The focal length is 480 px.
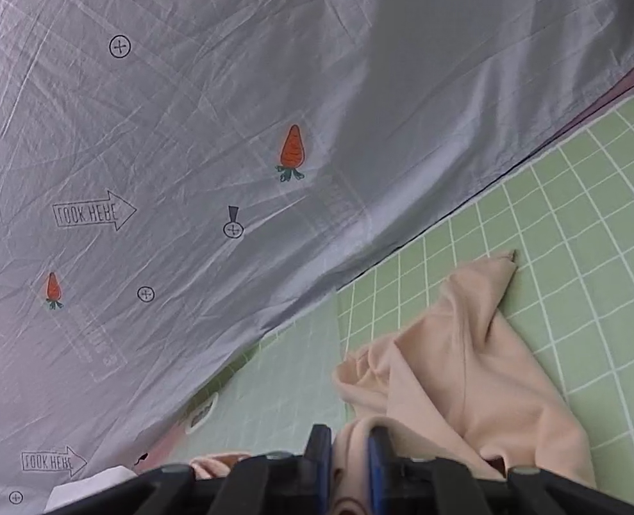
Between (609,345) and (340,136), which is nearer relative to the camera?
(609,345)

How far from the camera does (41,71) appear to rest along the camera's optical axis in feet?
1.631

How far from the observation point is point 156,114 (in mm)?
532

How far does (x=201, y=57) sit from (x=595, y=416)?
49.8cm

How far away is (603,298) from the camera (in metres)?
0.309

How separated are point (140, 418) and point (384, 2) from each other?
715mm

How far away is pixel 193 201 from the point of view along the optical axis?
60.9 cm

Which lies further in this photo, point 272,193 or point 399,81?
point 272,193

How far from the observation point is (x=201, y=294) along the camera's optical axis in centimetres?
69.4

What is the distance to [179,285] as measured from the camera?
2.258 ft

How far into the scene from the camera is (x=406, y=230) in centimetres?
57.5

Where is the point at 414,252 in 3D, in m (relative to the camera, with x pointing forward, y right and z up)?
(0.554, 0.114, 0.007)

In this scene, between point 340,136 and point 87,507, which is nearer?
point 87,507

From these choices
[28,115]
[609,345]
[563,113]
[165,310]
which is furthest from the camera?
[165,310]

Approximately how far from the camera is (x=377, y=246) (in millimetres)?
594

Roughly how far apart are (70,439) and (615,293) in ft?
2.849

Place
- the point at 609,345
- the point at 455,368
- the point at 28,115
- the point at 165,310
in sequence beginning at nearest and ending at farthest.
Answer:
1. the point at 609,345
2. the point at 455,368
3. the point at 28,115
4. the point at 165,310

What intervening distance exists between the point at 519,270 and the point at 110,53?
0.495 meters

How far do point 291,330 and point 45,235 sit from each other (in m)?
0.410

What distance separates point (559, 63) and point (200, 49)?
38.4 cm

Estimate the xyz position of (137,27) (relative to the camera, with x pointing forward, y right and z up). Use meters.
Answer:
(0.461, -0.201, 0.259)

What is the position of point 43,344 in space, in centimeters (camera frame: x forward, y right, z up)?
(73.7, -48.8, -13.8)

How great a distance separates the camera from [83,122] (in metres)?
0.542
